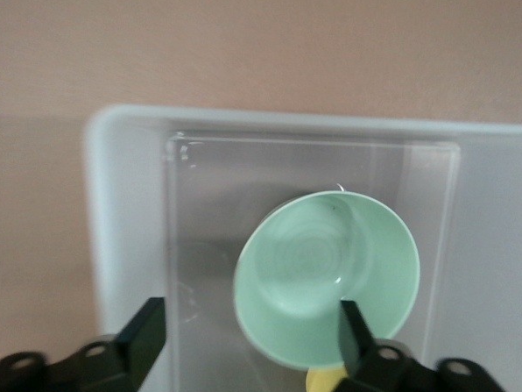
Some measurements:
How much should the hand move in the plane perpendicular to the gripper's axis to point right at the cup at x=323, y=385? Reply in plain English.
To aim the arm at the cup at x=323, y=385, jog it 4.7 cm to the right and 8.5 cm down.

fingertips to the bowl at x=328, y=274, forward component along the approach axis only? Reply in plain English.
Projected onto the approach axis, the distance from the fingertips to the bowl at x=328, y=274 comes to 10.5 cm.

What is the lateral distance, with direction, from the gripper tips to the bowl at x=328, y=274? Reply in plain English.
The TCP must translate sideways to align with the bowl at x=328, y=274, by 5.4 cm to the right.

Along the gripper's forward direction, how far do the fingertips have left to the cup at x=323, y=385? Reply in plain English.
The approach depth from the fingertips to the cup at x=323, y=385 is about 7.7 cm.

